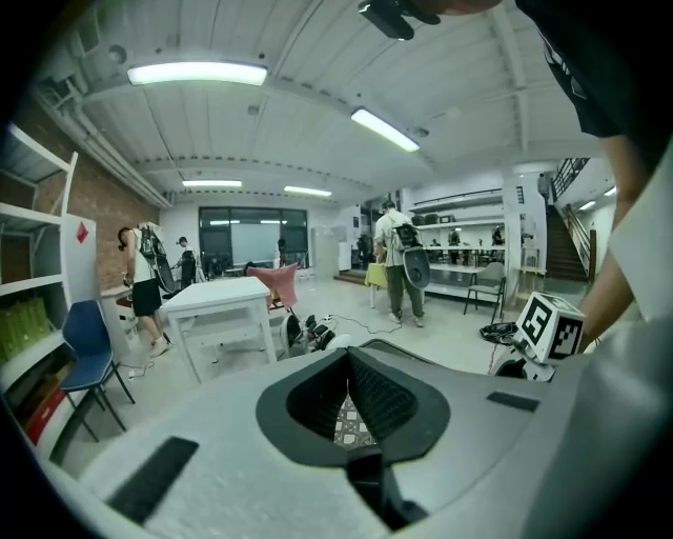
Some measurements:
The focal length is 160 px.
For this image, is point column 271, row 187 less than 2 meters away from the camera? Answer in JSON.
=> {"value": false}
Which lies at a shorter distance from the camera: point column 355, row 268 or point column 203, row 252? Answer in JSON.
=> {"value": "point column 203, row 252"}
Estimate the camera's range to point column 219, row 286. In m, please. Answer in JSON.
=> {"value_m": 0.99}
